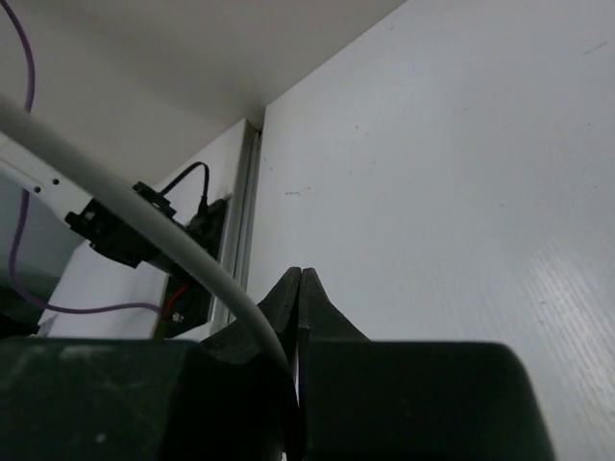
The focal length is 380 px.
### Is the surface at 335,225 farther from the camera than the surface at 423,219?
yes

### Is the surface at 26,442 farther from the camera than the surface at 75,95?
no

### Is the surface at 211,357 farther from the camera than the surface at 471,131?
no

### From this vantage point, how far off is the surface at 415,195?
33.2 centimetres, roughly.

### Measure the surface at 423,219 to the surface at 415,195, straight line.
Around 2.9 centimetres.

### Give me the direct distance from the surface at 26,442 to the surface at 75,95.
Straight line: 74.0 centimetres.

